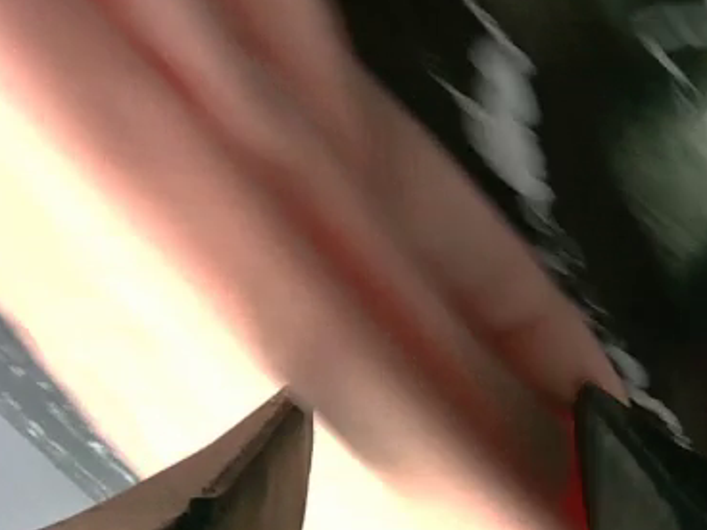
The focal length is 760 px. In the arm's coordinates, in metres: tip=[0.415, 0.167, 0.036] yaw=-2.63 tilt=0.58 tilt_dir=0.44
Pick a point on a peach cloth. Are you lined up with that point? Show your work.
Peach cloth: at (100, 85)
Going straight down, the gripper lands at: (442, 403)
Gap right in the image ≈ -0.067 m
Gap up in the image ≈ 0.052 m
Image right, in the arm's axes = (cos(yaw), sin(yaw)) = (cos(-2.63), sin(-2.63)) = (-0.872, -0.490)
Image up, in the arm's axes = (-sin(yaw), cos(yaw)) = (0.490, -0.872)
Move = gap right × image right + gap up × image up = -0.067 × (-0.872, -0.490) + 0.052 × (0.490, -0.872) = (0.084, -0.013) m
Target = tip + move = (0.415, 0.167) + (0.084, -0.013) = (0.499, 0.154) m
Distance to move = √(0.084² + (-0.013)²) = 0.085 m
Lined up (within 0.02 m)? 0.085 ≥ 0.02, so no
